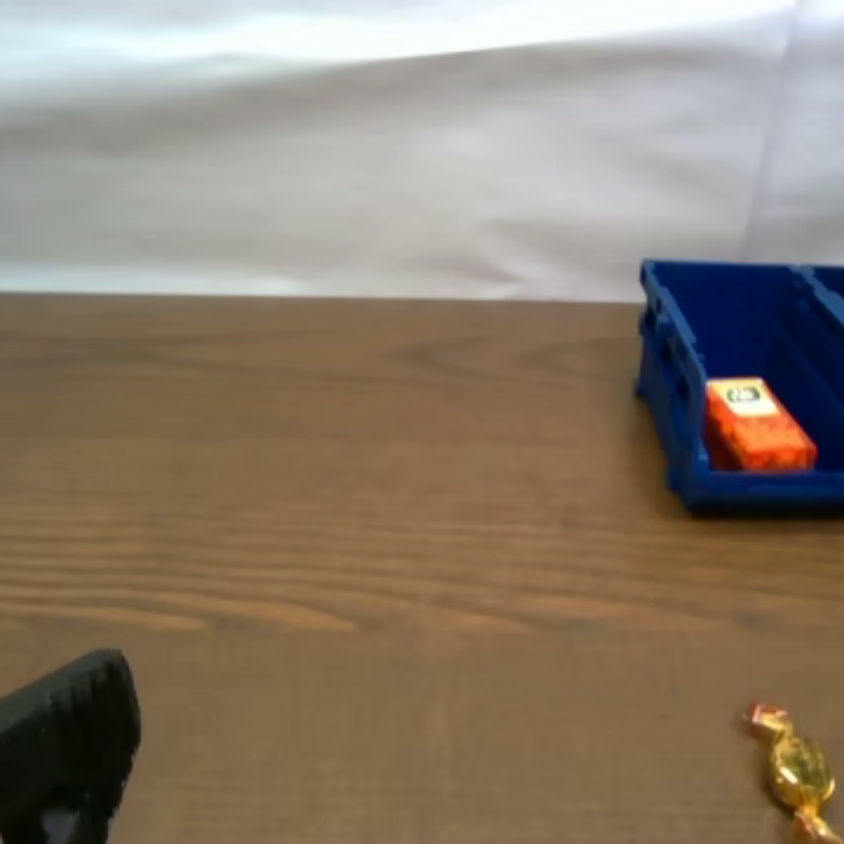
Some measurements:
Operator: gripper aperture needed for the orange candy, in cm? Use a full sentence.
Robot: The width across the orange candy works out to 4.5 centimetres.
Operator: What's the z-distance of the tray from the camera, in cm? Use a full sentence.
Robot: The camera is separated from the tray by 36.5 centimetres.
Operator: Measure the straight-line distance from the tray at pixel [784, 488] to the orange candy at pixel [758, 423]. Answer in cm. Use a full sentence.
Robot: The straight-line distance between the tray and the orange candy is 3.5 centimetres.
